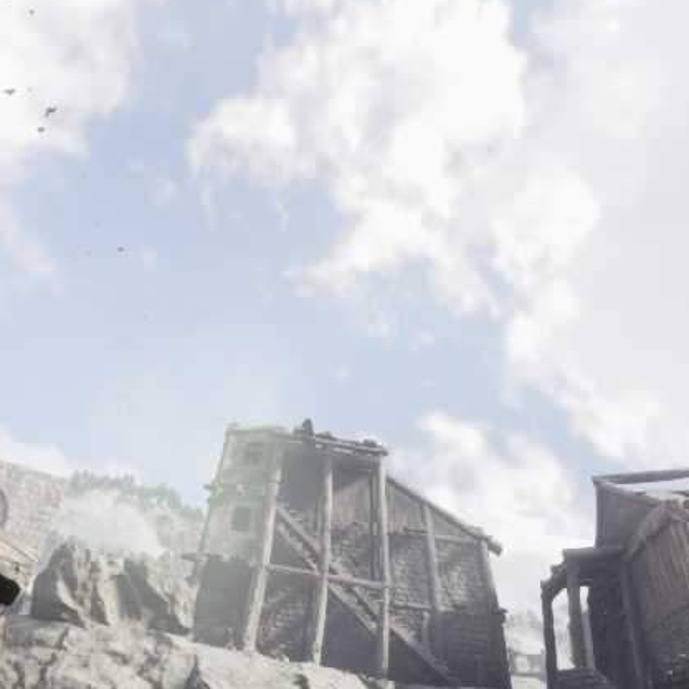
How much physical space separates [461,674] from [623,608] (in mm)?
6742

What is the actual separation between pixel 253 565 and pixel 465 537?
32.4ft

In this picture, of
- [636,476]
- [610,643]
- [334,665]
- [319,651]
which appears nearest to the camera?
[319,651]

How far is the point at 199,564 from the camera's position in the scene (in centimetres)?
1941

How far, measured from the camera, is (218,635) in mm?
19409

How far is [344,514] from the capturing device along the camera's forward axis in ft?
78.5

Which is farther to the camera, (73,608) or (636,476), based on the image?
(636,476)

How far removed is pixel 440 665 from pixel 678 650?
736 cm

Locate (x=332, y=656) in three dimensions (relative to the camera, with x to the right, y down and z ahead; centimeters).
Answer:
(-58, 1186, 2047)

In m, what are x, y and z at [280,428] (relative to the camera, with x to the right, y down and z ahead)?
(-3.02, 3.82, 23.53)

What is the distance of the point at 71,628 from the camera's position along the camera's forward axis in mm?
13630

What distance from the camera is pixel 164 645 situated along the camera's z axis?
13.3m

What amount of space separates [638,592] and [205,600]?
16420 mm

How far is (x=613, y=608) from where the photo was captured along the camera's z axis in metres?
22.7

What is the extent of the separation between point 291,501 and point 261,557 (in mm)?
4090

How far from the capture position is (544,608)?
25.2 metres

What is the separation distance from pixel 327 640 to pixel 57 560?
10.9m

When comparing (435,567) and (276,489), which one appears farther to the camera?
(435,567)

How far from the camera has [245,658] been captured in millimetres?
14768

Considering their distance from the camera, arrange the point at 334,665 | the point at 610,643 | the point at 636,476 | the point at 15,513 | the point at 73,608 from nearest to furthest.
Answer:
the point at 73,608 < the point at 334,665 < the point at 610,643 < the point at 636,476 < the point at 15,513

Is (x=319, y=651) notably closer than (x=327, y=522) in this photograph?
Yes

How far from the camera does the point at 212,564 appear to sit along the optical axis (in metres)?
20.6

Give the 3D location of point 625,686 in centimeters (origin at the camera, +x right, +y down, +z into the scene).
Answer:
(1027, 1277, 2112)
